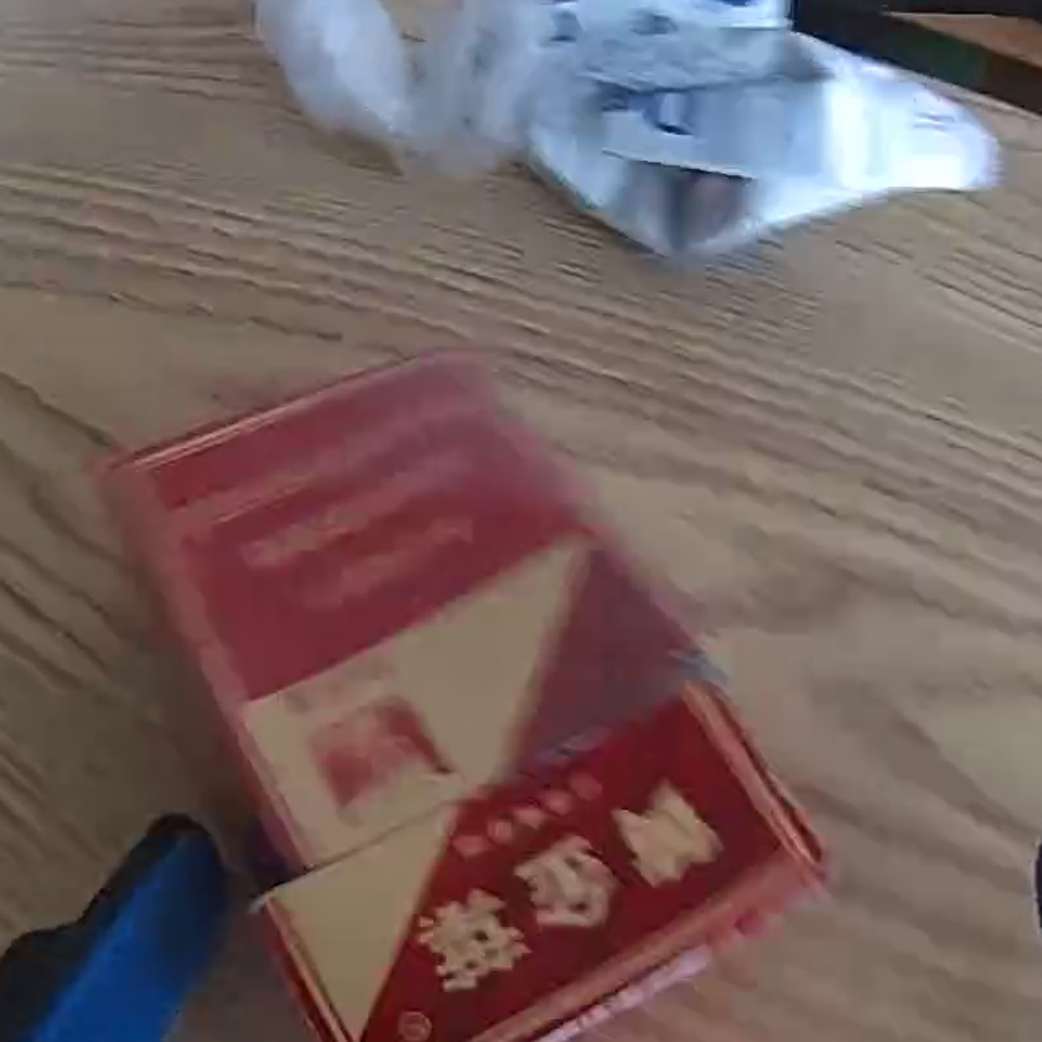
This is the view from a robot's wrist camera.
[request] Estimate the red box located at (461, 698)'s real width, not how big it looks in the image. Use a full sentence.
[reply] A grasp on the red box located at (461, 698) requires a jaw opening of about 0.050 m.
